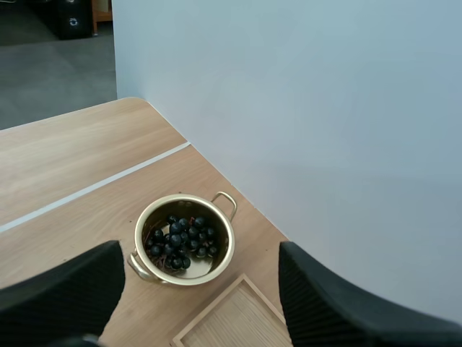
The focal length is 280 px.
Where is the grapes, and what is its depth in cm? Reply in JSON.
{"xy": [180, 240], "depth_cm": 46.5}
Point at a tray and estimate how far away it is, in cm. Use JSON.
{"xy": [231, 317], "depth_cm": 46.1}
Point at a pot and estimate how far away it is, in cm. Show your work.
Position in the image: (147, 220)
Edge pixels: (134, 234), (234, 241)
Size in pixels = √((234 - 134)² + (241 - 234)²) = 100 px
Real size ≈ 16.5 cm
Depth = focal length · real size / size in pixels = 280 · 16.5 / 100 = 46.2 cm
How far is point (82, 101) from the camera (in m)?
1.666
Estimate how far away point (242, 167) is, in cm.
61.2
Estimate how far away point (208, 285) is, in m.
0.493
